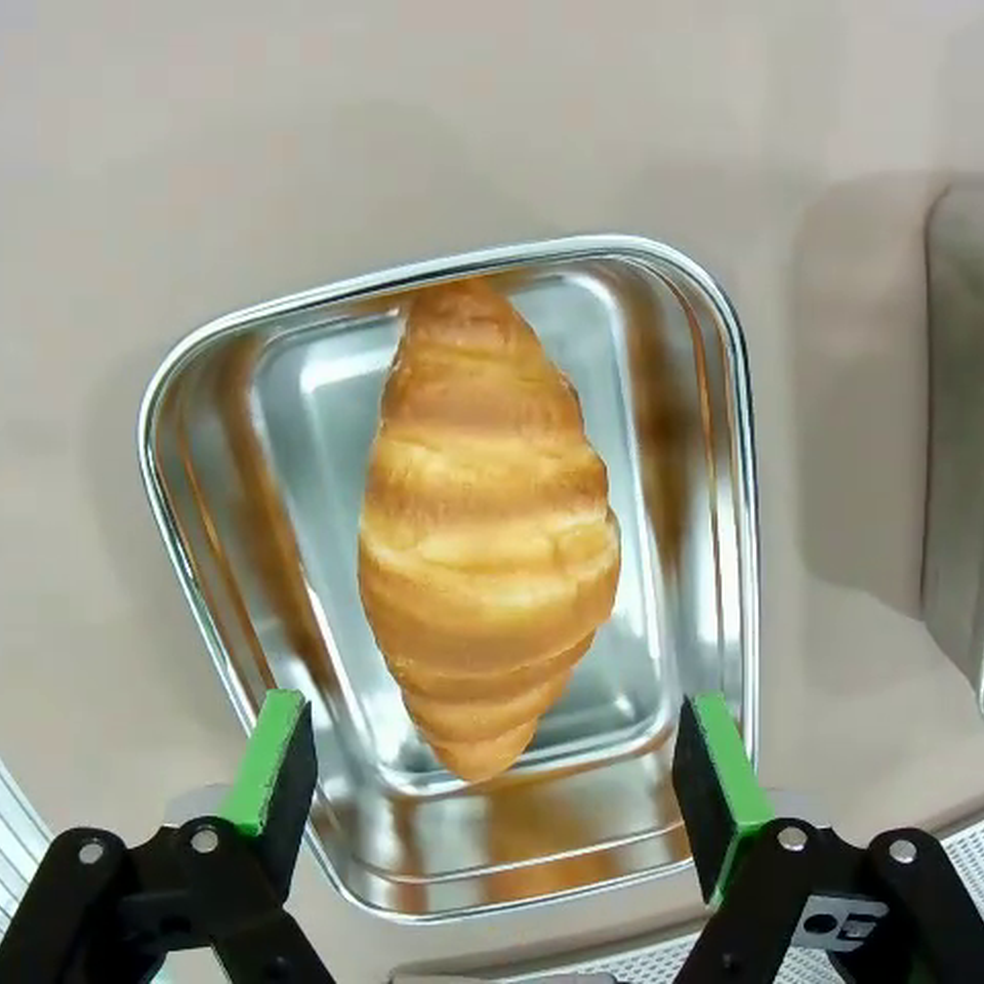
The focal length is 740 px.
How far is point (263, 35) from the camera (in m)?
0.16
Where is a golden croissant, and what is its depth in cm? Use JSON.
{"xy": [486, 544], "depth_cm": 16.8}
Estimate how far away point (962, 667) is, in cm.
21.2
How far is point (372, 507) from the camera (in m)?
0.17
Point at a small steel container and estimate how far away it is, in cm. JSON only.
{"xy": [169, 411], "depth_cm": 14.5}
